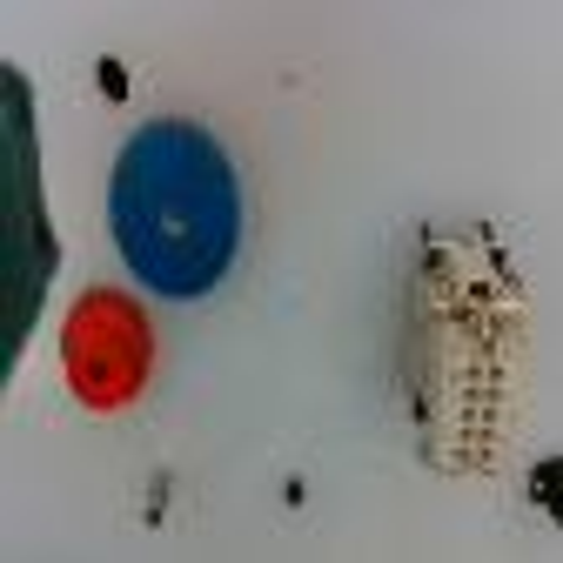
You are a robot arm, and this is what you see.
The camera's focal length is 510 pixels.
real distance the spot at column 83, row 264 to the spot at column 546, row 264 (cm):
25
the spot at column 546, row 264 camera range (cm):
25
the spot at column 83, row 10/the spot at column 83, row 264 farther from lens:
spot at column 83, row 264
the spot at column 244, row 170 camera depth (cm):
24
lens-to-spot at column 224, row 144 distance (cm):
24
the spot at column 224, row 144 to the spot at column 325, row 191 straight line (cm):
5
